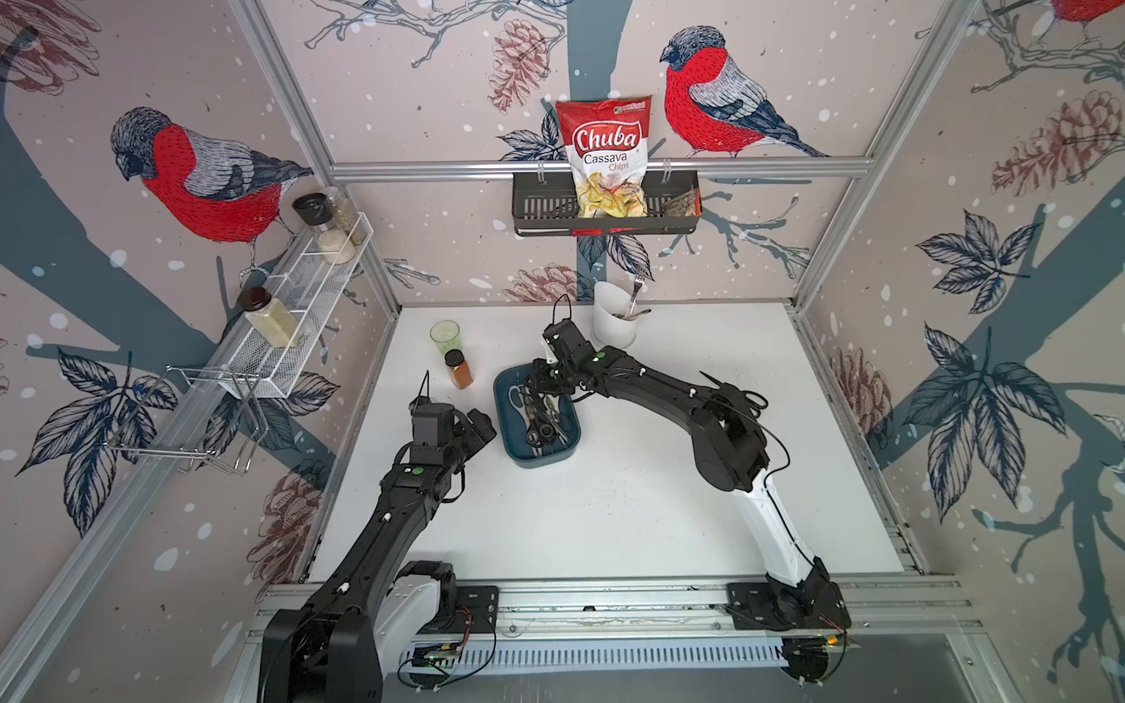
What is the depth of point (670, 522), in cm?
85.0
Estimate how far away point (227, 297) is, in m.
0.708
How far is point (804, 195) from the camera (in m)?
1.045
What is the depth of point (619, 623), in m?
0.733
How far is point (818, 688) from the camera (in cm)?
67.5
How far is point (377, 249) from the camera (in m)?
1.126
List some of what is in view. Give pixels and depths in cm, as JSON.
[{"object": "pink kitchen scissors", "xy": [518, 395], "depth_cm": 101.7}, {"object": "metal wire rack", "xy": [209, 419], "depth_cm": 67.4}, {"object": "clear spice jar back", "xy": [347, 215], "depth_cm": 86.5}, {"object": "yellow spice jar brown lid", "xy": [272, 318], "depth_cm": 67.4}, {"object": "orange spice bottle", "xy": [459, 369], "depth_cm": 100.2}, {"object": "green glass cup", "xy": [447, 334], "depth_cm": 111.6}]
